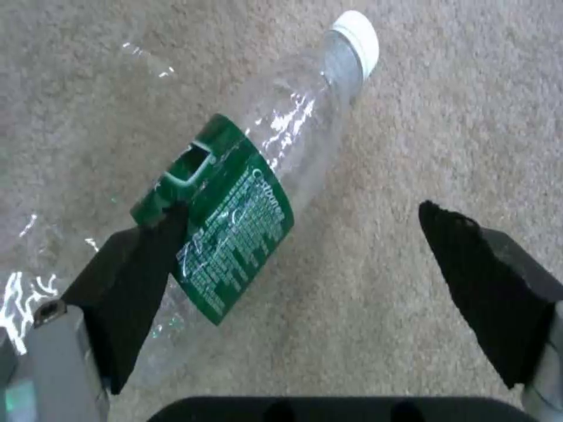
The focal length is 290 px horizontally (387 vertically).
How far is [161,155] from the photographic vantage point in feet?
0.575

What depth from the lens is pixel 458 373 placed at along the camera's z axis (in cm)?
17.9

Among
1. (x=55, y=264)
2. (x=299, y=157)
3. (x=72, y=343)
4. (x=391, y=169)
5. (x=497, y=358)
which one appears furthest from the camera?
(x=391, y=169)

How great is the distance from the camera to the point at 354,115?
19.8 centimetres

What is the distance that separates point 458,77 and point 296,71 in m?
0.147

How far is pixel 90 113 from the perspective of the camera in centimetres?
17.4

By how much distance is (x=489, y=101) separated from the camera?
0.705 feet

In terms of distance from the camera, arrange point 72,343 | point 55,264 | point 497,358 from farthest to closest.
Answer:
point 55,264, point 497,358, point 72,343

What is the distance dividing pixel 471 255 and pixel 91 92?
209 mm

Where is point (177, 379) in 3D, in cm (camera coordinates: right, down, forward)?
(-5.8, 7.0, 15.8)

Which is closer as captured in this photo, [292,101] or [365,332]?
[292,101]

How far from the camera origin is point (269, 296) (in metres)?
0.171

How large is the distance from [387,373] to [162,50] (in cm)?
21.0

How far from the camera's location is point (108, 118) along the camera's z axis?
0.573 feet

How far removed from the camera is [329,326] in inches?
6.82

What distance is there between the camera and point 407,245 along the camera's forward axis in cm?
18.8

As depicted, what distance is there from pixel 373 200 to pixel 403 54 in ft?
0.295

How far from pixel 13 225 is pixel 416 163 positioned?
249 millimetres

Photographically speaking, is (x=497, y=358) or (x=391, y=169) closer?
(x=497, y=358)

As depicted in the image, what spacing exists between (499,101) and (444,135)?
5.5 cm

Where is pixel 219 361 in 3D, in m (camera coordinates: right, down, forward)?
(-0.036, 0.064, 0.162)

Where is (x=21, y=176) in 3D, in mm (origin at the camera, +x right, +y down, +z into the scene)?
(-150, -15, 163)

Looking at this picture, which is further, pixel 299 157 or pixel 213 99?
pixel 213 99
